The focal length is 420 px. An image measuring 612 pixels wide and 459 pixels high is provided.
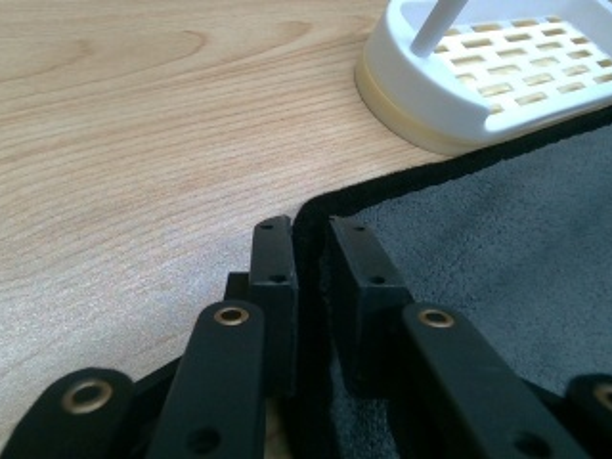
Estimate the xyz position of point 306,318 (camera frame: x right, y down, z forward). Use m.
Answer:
(0.000, 0.020, 0.093)

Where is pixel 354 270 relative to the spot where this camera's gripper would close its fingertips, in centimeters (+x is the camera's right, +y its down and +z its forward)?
(1.0, 0.0, -3.3)

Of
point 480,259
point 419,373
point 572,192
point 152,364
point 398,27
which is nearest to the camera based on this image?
point 419,373

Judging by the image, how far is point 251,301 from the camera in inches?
3.00

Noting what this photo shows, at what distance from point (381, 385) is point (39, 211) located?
9.2 centimetres

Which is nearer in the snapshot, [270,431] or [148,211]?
[270,431]

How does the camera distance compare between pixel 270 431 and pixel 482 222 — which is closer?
pixel 270 431

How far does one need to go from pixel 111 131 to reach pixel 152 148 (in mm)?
13

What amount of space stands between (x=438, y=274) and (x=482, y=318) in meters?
0.015

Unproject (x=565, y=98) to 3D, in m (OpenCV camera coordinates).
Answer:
(0.109, -0.055, 0.185)

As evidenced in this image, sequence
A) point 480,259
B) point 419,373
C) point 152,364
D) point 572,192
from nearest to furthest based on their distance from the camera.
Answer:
1. point 419,373
2. point 152,364
3. point 480,259
4. point 572,192

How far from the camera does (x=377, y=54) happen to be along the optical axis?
15.5cm

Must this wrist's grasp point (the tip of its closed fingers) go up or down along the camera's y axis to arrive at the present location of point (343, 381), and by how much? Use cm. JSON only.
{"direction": "down", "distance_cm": 2.4}

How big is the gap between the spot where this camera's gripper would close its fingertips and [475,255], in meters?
0.051

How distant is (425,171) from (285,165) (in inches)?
2.01

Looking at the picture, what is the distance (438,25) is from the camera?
13.7 centimetres

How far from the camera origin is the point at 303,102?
15.5cm

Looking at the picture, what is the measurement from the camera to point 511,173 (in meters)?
0.169

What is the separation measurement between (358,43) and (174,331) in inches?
5.96

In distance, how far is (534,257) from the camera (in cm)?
13.5

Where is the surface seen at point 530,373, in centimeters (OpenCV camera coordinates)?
(5.3, 3.4, 10.3)

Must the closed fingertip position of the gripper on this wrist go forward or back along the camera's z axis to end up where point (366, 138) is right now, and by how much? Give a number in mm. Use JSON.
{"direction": "forward", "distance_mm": 42}

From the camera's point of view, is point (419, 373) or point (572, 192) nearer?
point (419, 373)

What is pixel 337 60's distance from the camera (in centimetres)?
17.6

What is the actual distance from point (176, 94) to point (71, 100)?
0.033 metres

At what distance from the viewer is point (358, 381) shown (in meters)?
0.080

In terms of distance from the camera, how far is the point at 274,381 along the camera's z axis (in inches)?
3.08
